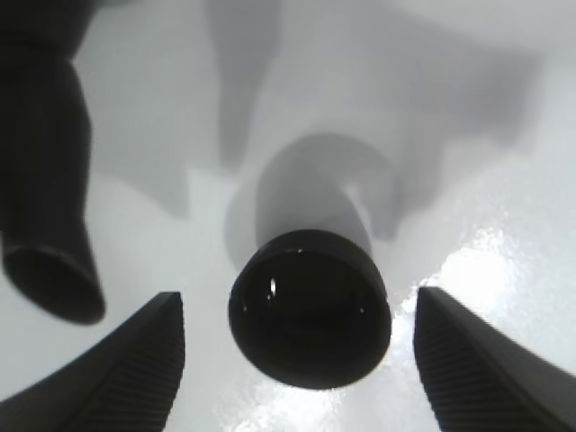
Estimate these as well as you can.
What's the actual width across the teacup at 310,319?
~5.2 cm
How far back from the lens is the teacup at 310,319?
~17.3 cm
